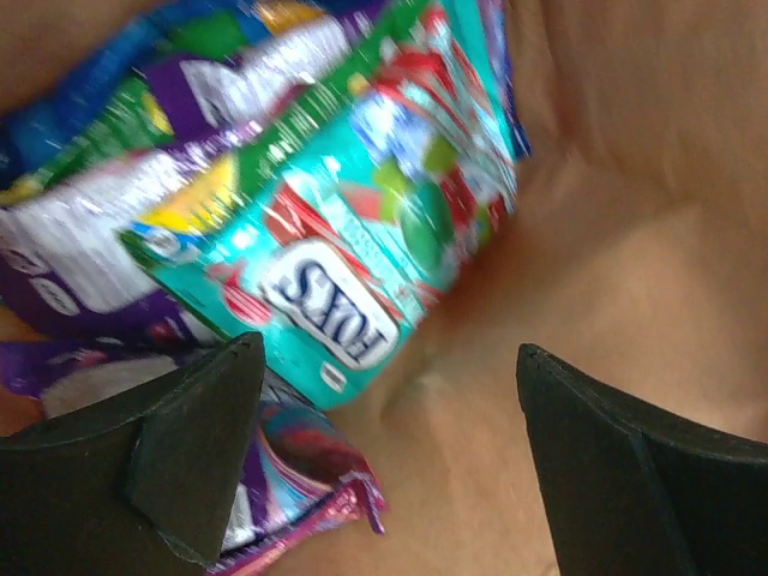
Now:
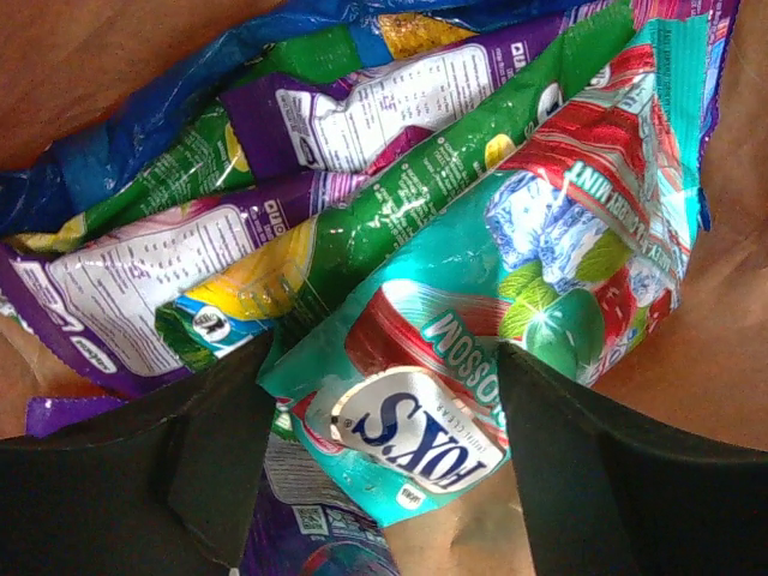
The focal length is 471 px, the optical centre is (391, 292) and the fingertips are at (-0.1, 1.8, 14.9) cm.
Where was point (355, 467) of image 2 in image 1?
[281, 340]
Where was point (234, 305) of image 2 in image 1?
[179, 222]
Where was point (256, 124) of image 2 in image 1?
[172, 94]
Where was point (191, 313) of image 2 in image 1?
[146, 234]
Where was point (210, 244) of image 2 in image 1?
[150, 183]
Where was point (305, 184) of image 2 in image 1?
[218, 133]
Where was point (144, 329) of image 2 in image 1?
[101, 263]
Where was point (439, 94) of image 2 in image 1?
[311, 57]
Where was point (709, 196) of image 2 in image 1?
[525, 127]
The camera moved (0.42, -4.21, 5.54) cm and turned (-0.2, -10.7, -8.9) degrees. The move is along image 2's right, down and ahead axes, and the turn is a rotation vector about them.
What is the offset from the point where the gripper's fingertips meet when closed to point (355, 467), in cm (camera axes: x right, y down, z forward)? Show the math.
Match in image 1: (281, 340)
Lens distortion: small
Corrected for the turn = (281, 340) rotated by (0.2, 10.7, 8.9) degrees = (365, 327)
Shift in y = 327 - 467 = -140 px
Pixels from centre = 327 - 292 = 35 px
Depth = (focal length * move down - pixels from centre * move ahead) / shift = (471 * (-4.21) - 35 * 5.54) / (-140) = (-1982.91 - 193.9) / (-140) = -2176.81 / (-140) = 15.5 cm
Right of the camera = (x - centre x) * depth / focal length = (355 - 391) * 15.5 / 471 = -1.2 cm
Down from the camera = (y - centre y) * depth / focal length = (467 - 292) * 15.5 / 471 = 5.8 cm
Offset = (right, down, depth) - fingertips = (-1.2, 5.8, 15.5) - (-0.1, 1.8, 14.9) = (-1.1, 4.0, 0.6) cm
Between the fingers? no
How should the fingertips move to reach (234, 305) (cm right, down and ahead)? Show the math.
Match in image 1: (179, 222)
Lens distortion: small
Corrected for the turn = (179, 222) rotated by (0.2, 10.7, 8.9) degrees = (290, 201)
Shift in y = 201 - 305 = -104 px
Pixels from centre = 201 - 292 = -91 px
Depth = (focal length * move down - pixels from centre * move ahead) / shift = (471 * (-4.21) - (-91) * 5.54) / (-104) = (-1982.91 - (-504.14)) / (-104) = -1478.77 / (-104) = 14.2 cm
Right of the camera = (x - centre x) * depth / focal length = (234 - 391) * 14.2 / 471 = -4.7 cm
Down from the camera = (y - centre y) * depth / focal length = (305 - 292) * 14.2 / 471 = 0.4 cm
Offset = (right, down, depth) - fingertips = (-4.7, 0.4, 14.2) - (-0.1, 1.8, 14.9) = (-4.6, -1.4, -0.7) cm
Between the fingers? maybe
